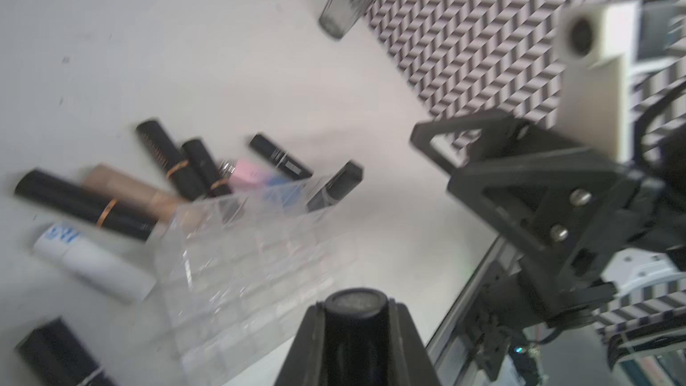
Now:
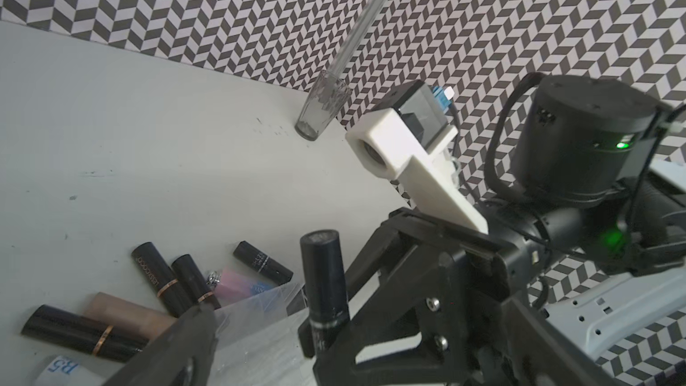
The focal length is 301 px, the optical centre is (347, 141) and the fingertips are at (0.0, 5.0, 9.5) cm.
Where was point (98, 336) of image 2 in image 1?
[101, 208]
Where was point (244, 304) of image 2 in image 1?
[260, 195]
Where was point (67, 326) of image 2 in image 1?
[66, 194]
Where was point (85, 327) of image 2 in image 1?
[86, 197]
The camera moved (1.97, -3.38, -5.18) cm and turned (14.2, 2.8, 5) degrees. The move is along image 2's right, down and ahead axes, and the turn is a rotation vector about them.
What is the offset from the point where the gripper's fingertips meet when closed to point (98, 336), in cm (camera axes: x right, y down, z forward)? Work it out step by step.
In image 1: (101, 208)
Lens distortion: small
Without the rotation = (101, 208) rotated by (-14.2, -2.8, -5) degrees = (58, 324)
Parallax in x = 58 − 98 = -40 px
Pixels from centre = 58 − 347 = -289 px
Depth = (focal length × move right − pixels from centre × move ahead) / parallax = (301 × 1.97 − (-289) × (-5.18)) / (-40) = (592.97 − 1497.02) / (-40) = -904.05 / (-40) = 22.6 cm
Right of the camera ≈ -18.9 cm
Down from the camera ≈ 13.6 cm
From the fingertips = (right, down, depth) − fingertips = (-18.9, 13.6, 22.6) − (0.0, 5.0, 9.5) = (-18.9, 8.6, 13.1) cm
Between the fingers? no
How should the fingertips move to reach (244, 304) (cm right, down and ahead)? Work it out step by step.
In image 1: (260, 195)
Lens distortion: small, but non-square pixels can throw off triangulation
Depth by eye ≈ 30.2 cm
Right of the camera ≈ -10.5 cm
Down from the camera ≈ 15.3 cm
From the fingertips = (right, down, depth) − fingertips = (-10.5, 15.3, 30.2) − (0.0, 5.0, 9.5) = (-10.5, 10.3, 20.7) cm
Between the fingers? no
